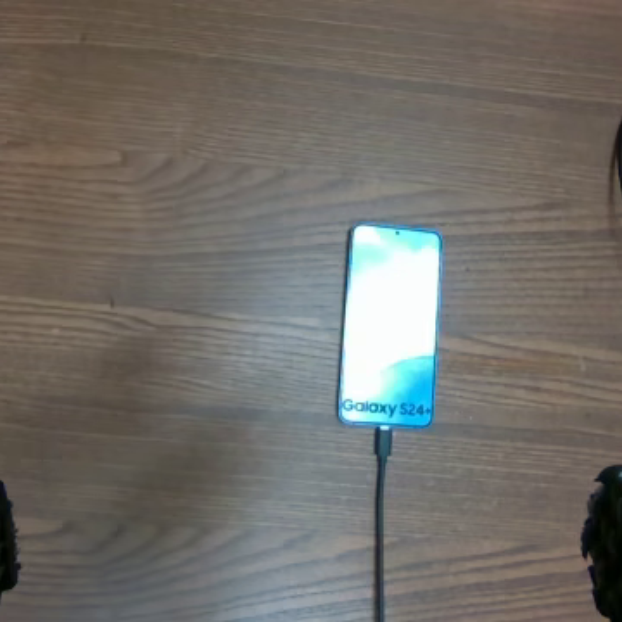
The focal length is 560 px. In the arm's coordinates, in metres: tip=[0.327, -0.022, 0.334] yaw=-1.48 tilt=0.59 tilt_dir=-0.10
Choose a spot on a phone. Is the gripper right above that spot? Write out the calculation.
Phone: pixel (393, 282)
Going straight down, the gripper lands at: (228, 409)
Offset right in the image ≈ 0.128 m
Offset up in the image ≈ 0.100 m
Image right, in the arm's axes = (cos(yaw), sin(yaw)) = (cos(-1.48), sin(-1.48)) = (0.091, -0.996)
Image up, in the arm's axes = (-sin(yaw), cos(yaw)) = (0.996, 0.091)
Move = offset right × image right + offset up × image up = 0.128 × (0.091, -0.996) + 0.100 × (0.996, 0.091) = (0.111, -0.118) m
Goal = tip + move = (0.327, -0.022) + (0.111, -0.118) = (0.438, -0.140) m
Distance to move = √(0.111² + (-0.118)²) = 0.162 m
Lined up (within 0.02 m)? 0.162 ≥ 0.02, so no
